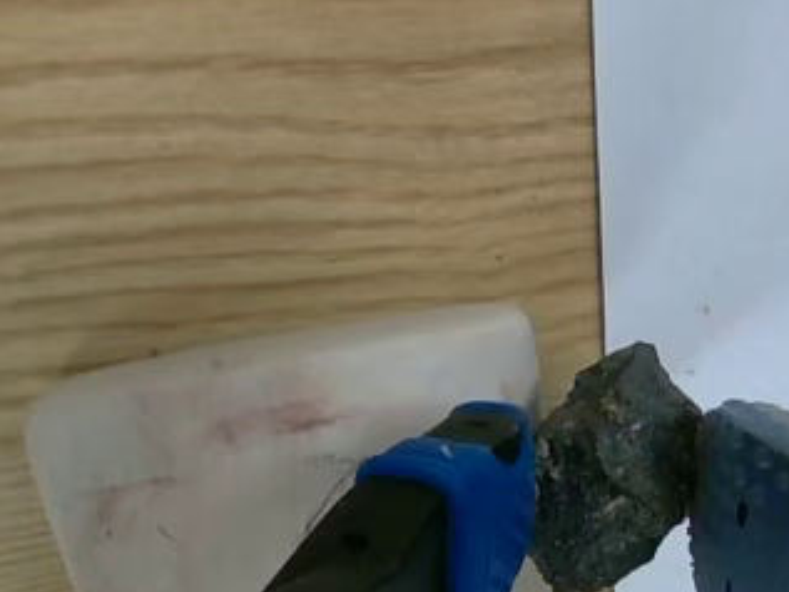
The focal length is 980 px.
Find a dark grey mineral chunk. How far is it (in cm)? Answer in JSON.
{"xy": [613, 451], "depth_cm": 13.0}
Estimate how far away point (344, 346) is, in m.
0.11
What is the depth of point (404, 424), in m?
0.12
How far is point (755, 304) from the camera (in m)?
0.13
